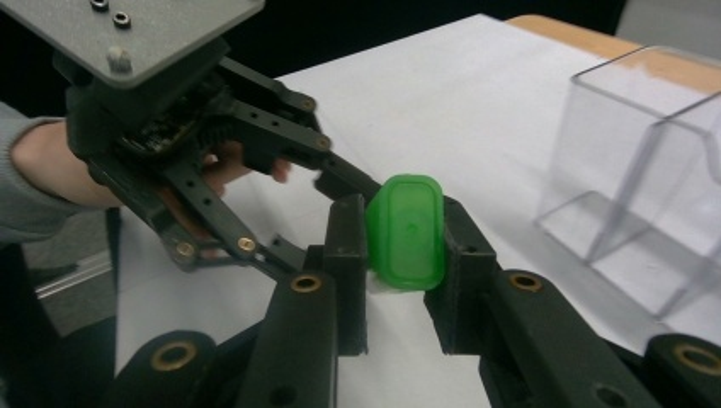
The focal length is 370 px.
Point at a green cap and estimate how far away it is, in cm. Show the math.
Position in the image: (407, 232)
Edge pixels: (403, 174), (406, 291)
Size in pixels = √((406 − 403)² + (291 − 174)²) = 117 px
Actual size ≈ 2.7 cm
Distance = focal length × actual size ÷ size in pixels = 370 × 2.7 ÷ 117 = 8.5 cm
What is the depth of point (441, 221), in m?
0.086
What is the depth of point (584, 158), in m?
0.188
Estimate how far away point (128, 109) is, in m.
0.141
